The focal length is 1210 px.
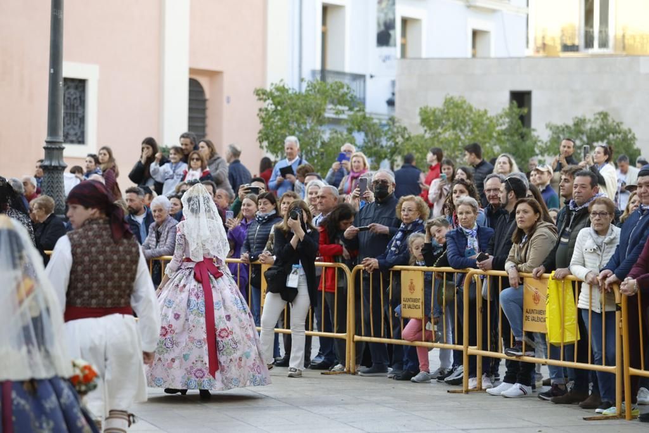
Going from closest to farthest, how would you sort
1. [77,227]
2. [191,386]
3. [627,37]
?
[77,227] → [191,386] → [627,37]

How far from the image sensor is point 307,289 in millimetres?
12656

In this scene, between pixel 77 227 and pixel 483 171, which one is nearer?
pixel 77 227

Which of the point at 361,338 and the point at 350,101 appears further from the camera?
the point at 350,101

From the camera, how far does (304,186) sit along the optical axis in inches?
687

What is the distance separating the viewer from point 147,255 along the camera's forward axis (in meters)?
14.4

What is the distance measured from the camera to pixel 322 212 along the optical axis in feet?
44.4

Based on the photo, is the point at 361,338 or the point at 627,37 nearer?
the point at 361,338

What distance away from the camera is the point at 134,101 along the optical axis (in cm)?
2698

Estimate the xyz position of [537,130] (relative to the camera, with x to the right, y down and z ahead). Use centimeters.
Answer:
(611, -247, 3462)

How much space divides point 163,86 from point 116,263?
811 inches

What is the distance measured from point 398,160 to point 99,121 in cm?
941

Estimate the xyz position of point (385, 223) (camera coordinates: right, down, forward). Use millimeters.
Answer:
(652, 75, 13031)

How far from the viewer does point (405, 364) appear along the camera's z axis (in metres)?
12.7

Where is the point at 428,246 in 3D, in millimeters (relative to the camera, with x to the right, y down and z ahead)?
(1057, 302, 12258)

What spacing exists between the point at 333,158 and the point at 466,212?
15.7 metres

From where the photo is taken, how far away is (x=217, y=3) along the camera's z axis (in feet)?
94.1

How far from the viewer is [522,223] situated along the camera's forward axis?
11.1 meters

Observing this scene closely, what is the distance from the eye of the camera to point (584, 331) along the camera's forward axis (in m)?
10.7

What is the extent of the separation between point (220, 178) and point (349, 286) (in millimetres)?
4791

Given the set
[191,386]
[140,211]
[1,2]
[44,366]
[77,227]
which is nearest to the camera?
[44,366]

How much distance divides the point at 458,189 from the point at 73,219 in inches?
250

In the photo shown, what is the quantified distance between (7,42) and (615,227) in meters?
16.6
